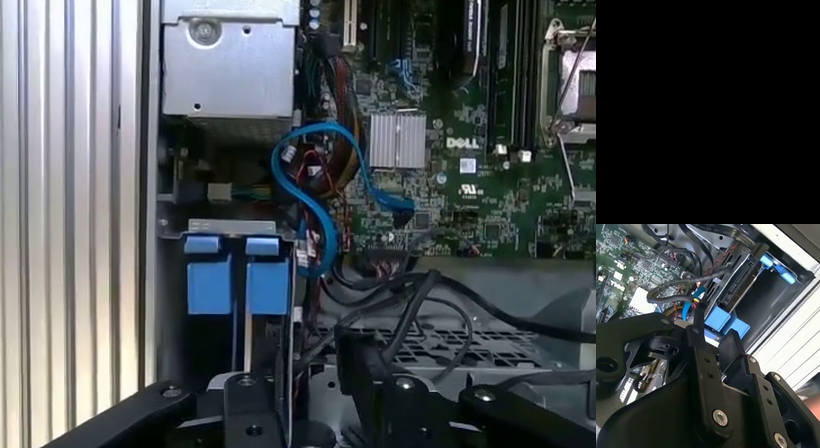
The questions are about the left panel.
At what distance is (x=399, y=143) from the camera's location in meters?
0.353

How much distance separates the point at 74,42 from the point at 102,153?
97 mm

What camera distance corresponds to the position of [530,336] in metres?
0.351

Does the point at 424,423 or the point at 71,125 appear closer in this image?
the point at 424,423

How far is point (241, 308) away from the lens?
0.229 m

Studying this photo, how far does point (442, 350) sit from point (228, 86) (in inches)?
9.29

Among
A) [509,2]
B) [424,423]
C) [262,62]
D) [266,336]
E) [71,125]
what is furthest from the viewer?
[71,125]

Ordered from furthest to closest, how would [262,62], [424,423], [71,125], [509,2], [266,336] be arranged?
[71,125] → [509,2] → [266,336] → [262,62] → [424,423]

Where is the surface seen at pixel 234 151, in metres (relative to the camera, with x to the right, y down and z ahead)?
(-0.049, -0.056, 0.340)

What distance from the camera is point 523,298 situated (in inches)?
15.19

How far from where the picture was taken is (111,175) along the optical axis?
0.372 metres

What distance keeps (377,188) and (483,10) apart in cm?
14.2

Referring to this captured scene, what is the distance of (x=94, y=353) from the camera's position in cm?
37.6

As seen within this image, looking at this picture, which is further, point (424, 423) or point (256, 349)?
point (256, 349)

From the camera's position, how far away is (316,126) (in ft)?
0.805

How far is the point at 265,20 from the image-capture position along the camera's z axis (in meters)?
0.208

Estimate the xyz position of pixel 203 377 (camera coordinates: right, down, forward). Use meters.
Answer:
(-0.065, 0.107, 0.307)

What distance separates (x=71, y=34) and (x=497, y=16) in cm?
34.7

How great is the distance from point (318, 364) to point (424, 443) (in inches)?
8.07

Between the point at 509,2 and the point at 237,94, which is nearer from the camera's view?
the point at 237,94

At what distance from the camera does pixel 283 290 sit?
0.225m

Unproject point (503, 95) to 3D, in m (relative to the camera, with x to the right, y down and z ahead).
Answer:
(0.157, -0.098, 0.345)

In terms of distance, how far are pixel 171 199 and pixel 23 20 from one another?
26.6 cm
